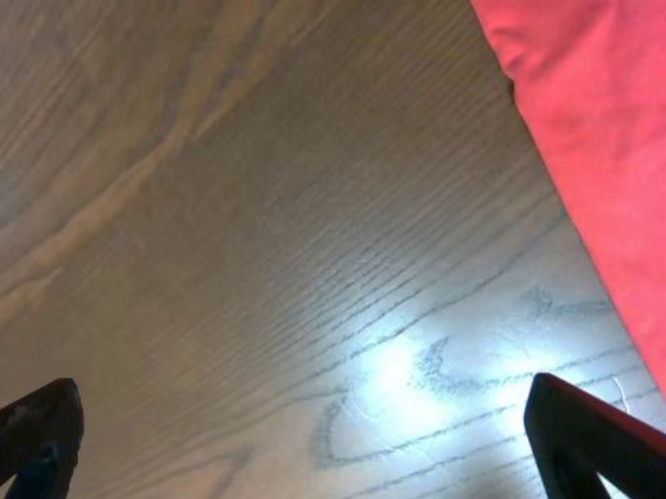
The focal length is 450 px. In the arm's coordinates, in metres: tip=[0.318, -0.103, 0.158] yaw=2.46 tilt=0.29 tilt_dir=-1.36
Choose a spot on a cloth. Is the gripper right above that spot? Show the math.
Cloth: at (627, 68)
Where the gripper would land: (371, 239)
Gap right in the picture ≈ 0.111 m
Gap up in the picture ≈ 0.087 m
Picture right, in the arm's axes = (cos(yaw), sin(yaw)) = (cos(2.46), sin(2.46)) = (-0.777, 0.630)
Picture up, in the arm's axes = (-sin(yaw), cos(yaw)) = (-0.630, -0.777)
Move = gap right · picture right + gap up · picture up = 0.111 · (-0.777, 0.630) + 0.087 · (-0.630, -0.777) = (-0.141, 0.002) m
Target = tip + move = (0.318, -0.103) + (-0.141, 0.002) = (0.177, -0.101) m
Length of the move = √((-0.141)² + 0.002²) = 0.141 m
Lined up (within 0.02 m)? 0.141 ≥ 0.02, so no
